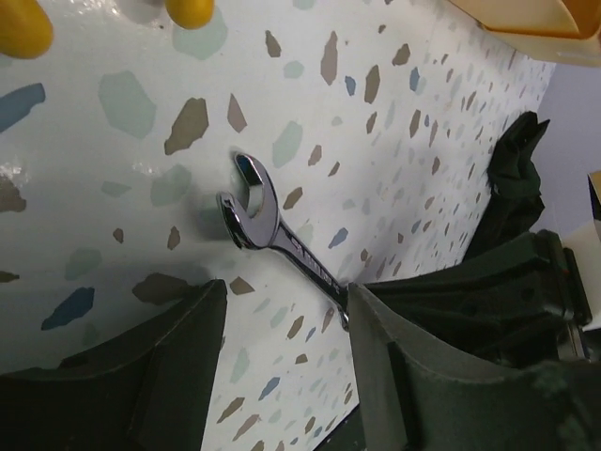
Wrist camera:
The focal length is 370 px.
### Depth of the surface at <378, 112> from the viewer?
~205 mm

### How much farther from the camera is the surface at <272, 218> than the surface at <92, 318>?
~35 mm

### For this photo, is the surface at <191, 139> or the surface at <26, 262> closer to the camera?
the surface at <26, 262>

